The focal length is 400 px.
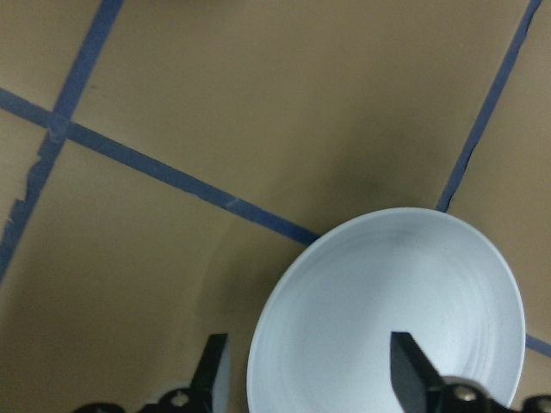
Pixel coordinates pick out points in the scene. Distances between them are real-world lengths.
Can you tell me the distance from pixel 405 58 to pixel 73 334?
0.280 m

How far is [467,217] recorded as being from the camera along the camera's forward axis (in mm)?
305

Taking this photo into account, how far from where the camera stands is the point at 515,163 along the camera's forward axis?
0.309m

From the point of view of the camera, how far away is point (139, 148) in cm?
24.1

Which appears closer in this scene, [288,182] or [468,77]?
[288,182]

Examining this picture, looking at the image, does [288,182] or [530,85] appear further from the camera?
[530,85]

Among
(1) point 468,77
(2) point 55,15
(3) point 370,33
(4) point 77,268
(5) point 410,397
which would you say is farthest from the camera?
(1) point 468,77

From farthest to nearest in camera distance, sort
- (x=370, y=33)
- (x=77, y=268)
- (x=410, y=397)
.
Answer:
(x=370, y=33) → (x=77, y=268) → (x=410, y=397)

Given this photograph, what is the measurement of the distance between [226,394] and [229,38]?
198 millimetres

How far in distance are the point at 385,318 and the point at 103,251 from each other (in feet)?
0.655

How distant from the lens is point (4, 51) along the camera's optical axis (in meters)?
0.217

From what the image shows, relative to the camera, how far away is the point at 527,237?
0.322 meters

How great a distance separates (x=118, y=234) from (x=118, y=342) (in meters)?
0.070

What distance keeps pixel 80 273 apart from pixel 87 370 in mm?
63

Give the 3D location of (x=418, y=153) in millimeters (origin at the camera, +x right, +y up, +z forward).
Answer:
(97, 37, 287)

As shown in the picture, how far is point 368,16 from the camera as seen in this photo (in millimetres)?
264

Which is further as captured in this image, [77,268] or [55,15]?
[77,268]

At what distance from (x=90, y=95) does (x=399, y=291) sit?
243 millimetres

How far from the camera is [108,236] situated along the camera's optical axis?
244 mm

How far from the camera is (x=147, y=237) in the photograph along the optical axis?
0.820 feet

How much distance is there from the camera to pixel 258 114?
0.840 ft

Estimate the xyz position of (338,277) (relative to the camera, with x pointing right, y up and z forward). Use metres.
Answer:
(0.039, -0.051, 0.283)

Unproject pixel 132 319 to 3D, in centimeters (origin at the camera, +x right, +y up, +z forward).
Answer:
(-9.5, -7.3, 25.5)
